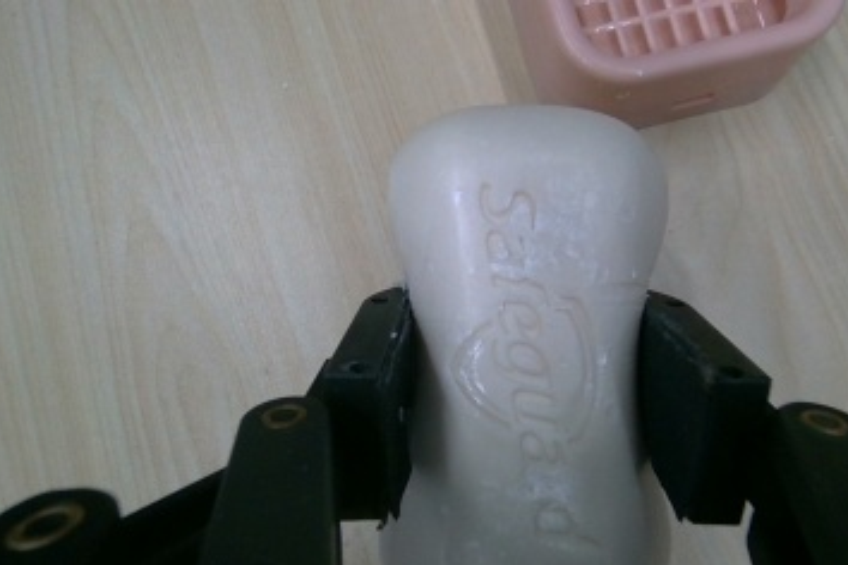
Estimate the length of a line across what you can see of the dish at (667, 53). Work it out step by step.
True size ≈ 8.0 cm
Opposite edges: (528, 63), (794, 63)
Size in the image = 794 − 528 = 266 px
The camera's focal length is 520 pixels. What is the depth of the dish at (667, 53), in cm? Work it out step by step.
Distance = focal length × true size ÷ size in the image = 520 × 8.0 ÷ 266 = 15.6 cm
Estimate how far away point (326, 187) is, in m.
0.171
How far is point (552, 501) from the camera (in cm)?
6.9
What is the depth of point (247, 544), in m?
0.047
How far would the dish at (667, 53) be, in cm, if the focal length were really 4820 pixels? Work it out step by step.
Distance = focal length × true size ÷ size in the image = 4820 × 8.0 ÷ 266 = 145.0 cm
